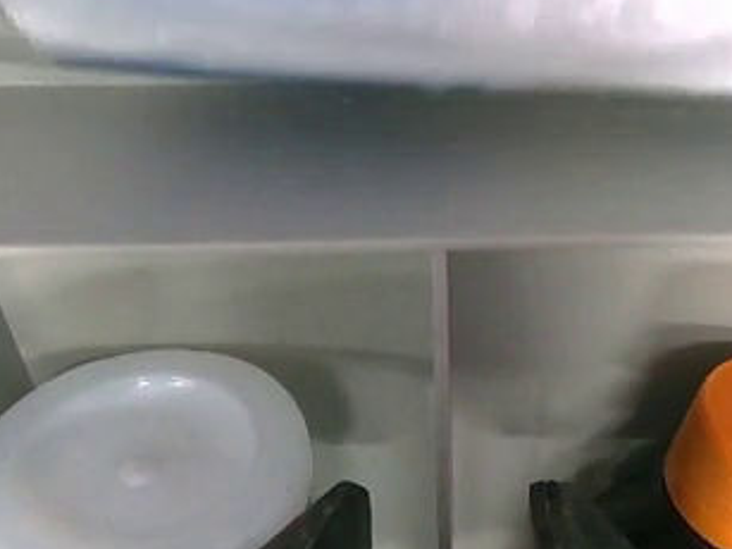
* **depth excess of the point at (559,411) over the point at (604,223) (millimetres):** 56
* **depth excess of the point at (361,547) over the point at (246,182) (millimetres):** 27
* **depth excess of the point at (108,282) over the point at (273,10) (millimetres):** 32
